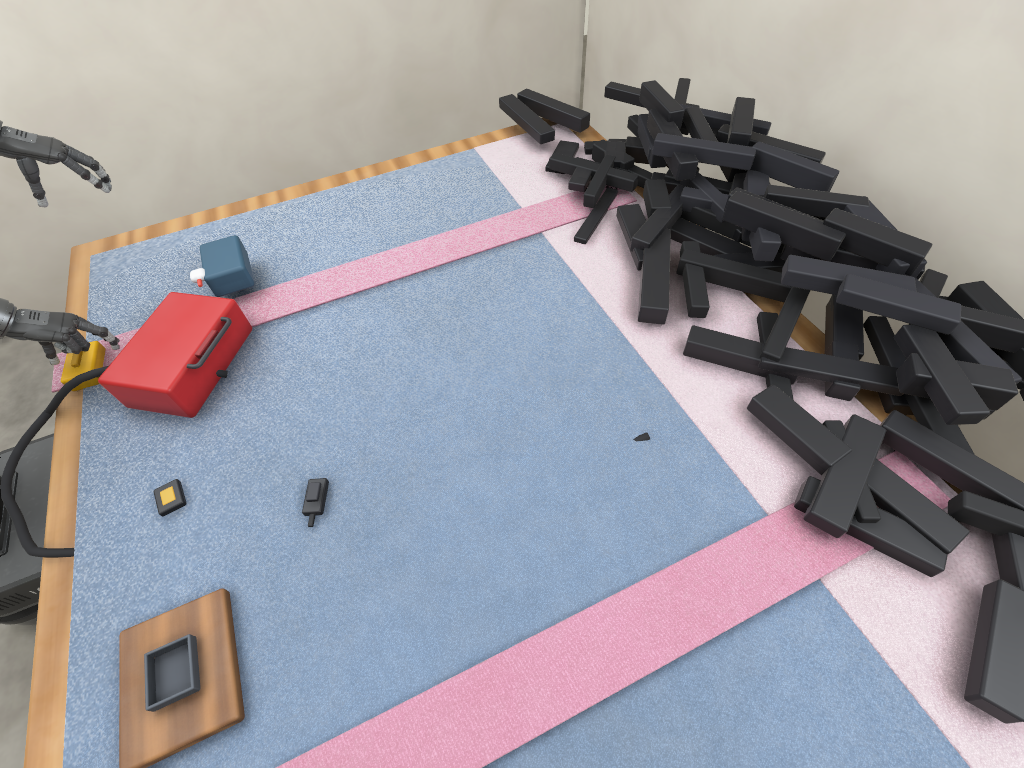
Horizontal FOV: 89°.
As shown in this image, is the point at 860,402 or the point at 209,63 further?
the point at 209,63

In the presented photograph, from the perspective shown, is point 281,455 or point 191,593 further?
point 281,455

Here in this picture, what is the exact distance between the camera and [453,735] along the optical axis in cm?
61.9

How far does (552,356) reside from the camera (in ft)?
3.169

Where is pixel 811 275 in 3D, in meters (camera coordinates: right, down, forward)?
(0.501, -0.181, 0.878)

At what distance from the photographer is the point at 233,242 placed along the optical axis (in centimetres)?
108.4

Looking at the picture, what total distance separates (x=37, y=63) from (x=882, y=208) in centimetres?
237.8

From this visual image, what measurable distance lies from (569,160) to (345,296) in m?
0.628

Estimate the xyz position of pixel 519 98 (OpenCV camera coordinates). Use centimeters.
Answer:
(2.1, -80.2, 147.6)

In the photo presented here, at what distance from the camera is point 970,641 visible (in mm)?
659

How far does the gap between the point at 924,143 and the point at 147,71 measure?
2.175 meters

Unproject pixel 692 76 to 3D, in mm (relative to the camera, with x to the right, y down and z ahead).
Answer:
(586, -998, 1705)

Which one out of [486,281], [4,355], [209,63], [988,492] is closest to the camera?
[988,492]

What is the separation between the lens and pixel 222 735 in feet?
2.081

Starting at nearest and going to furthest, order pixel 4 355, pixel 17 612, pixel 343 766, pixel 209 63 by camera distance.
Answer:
pixel 343 766 < pixel 17 612 < pixel 209 63 < pixel 4 355

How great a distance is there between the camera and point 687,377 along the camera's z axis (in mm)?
922

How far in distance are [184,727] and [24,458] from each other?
1.273 m

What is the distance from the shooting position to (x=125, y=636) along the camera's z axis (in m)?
0.691

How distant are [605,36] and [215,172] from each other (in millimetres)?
1579

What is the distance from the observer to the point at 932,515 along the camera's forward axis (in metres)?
0.719

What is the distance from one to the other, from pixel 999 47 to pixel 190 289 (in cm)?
165.2

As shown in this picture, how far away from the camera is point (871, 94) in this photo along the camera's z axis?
1.216 metres

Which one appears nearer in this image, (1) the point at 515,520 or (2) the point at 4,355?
(1) the point at 515,520
